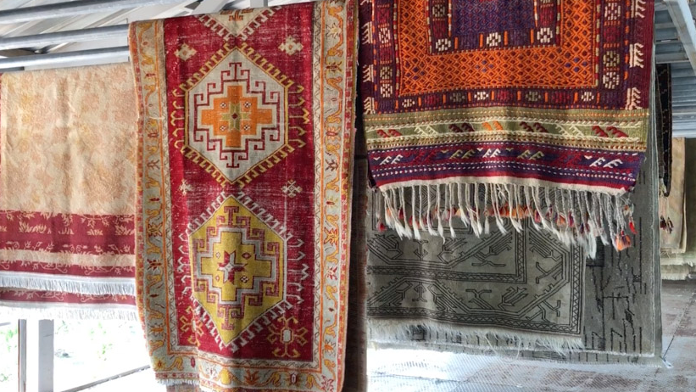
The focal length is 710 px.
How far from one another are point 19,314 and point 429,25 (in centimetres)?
195

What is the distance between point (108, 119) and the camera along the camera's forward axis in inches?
103

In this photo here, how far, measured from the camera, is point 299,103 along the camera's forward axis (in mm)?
2145

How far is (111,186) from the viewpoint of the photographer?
2615mm

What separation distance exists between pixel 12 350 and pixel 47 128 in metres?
6.14

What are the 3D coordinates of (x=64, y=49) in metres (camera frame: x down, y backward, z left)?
(-0.93, -4.57, 1.80)

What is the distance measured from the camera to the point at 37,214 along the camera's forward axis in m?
2.69

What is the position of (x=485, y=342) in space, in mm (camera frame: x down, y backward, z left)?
(487, -2360, -458)

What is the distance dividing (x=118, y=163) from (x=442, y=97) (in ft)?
4.19

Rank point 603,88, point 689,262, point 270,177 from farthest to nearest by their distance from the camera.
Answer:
1. point 689,262
2. point 270,177
3. point 603,88

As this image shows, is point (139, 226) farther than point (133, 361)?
No

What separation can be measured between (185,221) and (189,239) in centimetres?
6

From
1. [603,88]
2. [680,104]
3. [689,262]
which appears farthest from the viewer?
[689,262]

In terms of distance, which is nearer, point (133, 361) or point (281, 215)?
point (281, 215)

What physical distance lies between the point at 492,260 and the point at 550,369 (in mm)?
3600

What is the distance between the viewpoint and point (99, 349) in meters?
8.57

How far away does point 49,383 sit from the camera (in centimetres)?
538

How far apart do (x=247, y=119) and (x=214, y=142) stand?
5.1 inches

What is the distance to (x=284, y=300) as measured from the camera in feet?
7.20

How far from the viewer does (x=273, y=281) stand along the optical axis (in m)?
2.20

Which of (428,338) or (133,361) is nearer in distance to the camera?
(428,338)

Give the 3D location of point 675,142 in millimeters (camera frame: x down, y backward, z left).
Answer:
(-471, -6114, -2864)

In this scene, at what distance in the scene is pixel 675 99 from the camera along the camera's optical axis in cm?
422
